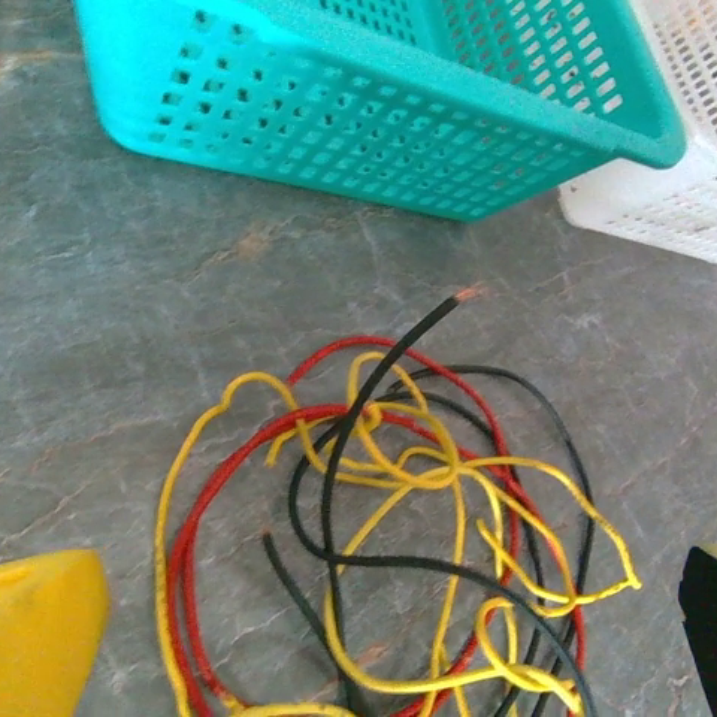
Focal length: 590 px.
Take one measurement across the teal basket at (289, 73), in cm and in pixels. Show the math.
Actual size ~ 24.1 cm
Edge pixels: (97, 109), (674, 109)
Size in pixels = 674 - 97 = 577 px
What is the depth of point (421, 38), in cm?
37.5
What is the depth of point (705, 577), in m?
0.086
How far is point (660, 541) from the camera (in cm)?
30.6
